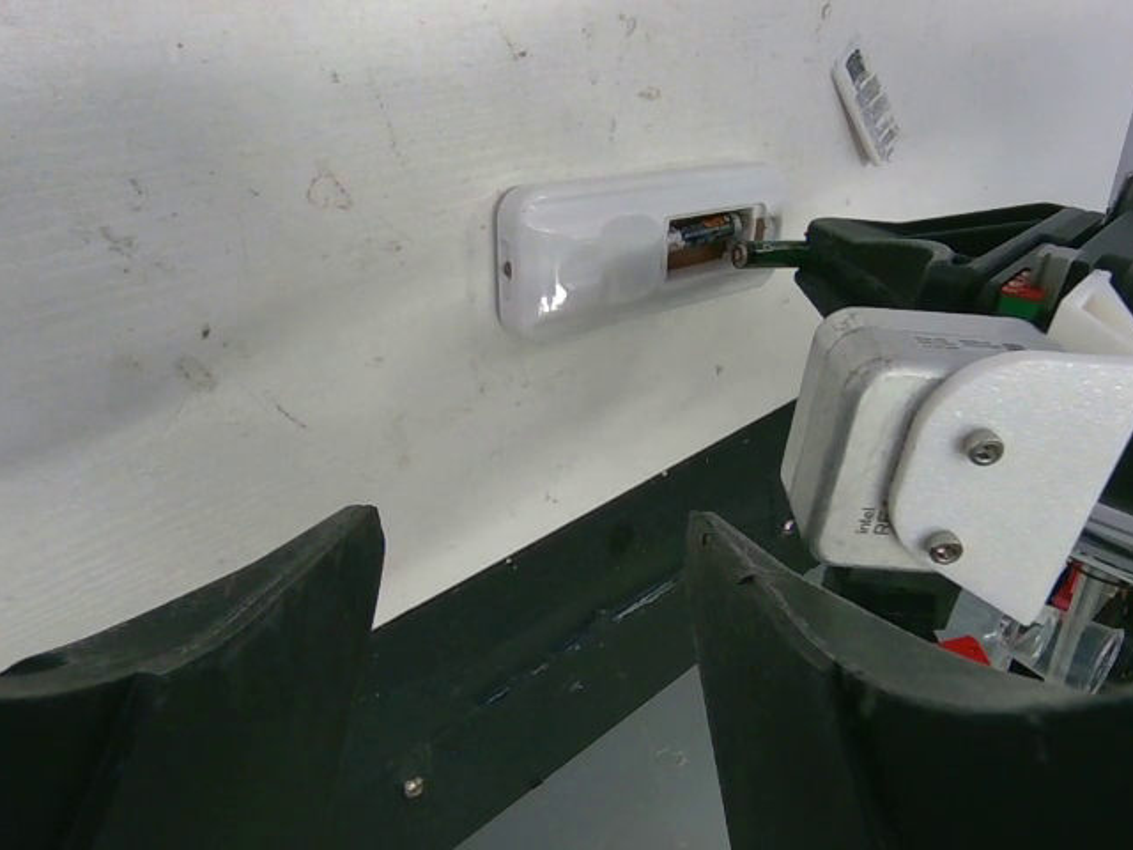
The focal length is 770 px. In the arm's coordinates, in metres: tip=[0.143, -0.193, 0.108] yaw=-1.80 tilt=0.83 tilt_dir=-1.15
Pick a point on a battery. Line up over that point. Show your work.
Battery: at (701, 231)
Spot straight below the gripper: (311, 381)
Gap right in the picture ≈ 0.142 m
Gap up in the picture ≈ 0.031 m
Picture right, in the arm's axes = (cos(yaw), sin(yaw)) = (cos(-1.80), sin(-1.80)) = (-0.227, -0.974)
Picture up, in the arm's axes = (-sin(yaw), cos(yaw)) = (0.974, -0.227)
Move = gap right × picture right + gap up × picture up = 0.142 × (-0.227, -0.974) + 0.031 × (0.974, -0.227) = (-0.002, -0.145) m
New position = tip + move = (0.143, -0.193) + (-0.002, -0.145) = (0.141, -0.338) m
Length of the move = √((-0.002)² + (-0.145)²) = 0.145 m
Lined up to begin with (within 0.02 m)? 0.145 ≥ 0.02, so no
